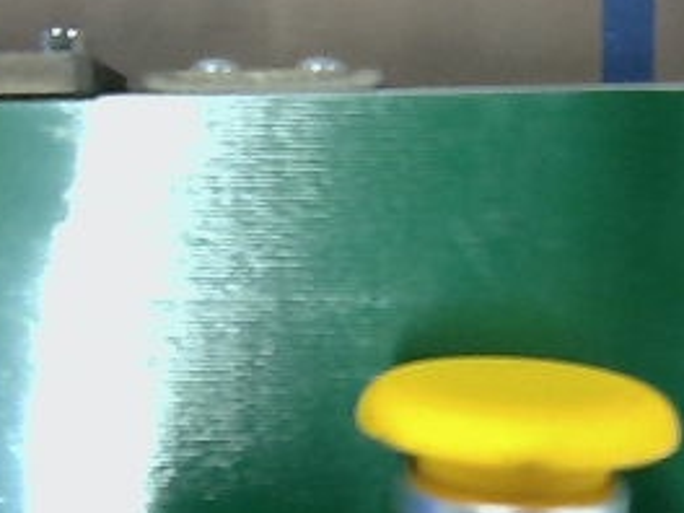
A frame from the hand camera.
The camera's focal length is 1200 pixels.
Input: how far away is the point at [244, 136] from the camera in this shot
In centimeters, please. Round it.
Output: Around 17 centimeters.
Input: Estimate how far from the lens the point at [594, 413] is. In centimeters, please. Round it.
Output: Roughly 15 centimeters from the viewpoint.
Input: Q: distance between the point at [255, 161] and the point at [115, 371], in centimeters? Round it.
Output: The distance is about 4 centimeters.
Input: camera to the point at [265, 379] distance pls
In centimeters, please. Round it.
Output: About 17 centimeters from the camera.
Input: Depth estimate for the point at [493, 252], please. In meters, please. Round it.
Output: The point at [493, 252] sits about 0.17 meters away.
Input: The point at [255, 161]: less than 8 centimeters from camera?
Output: No.
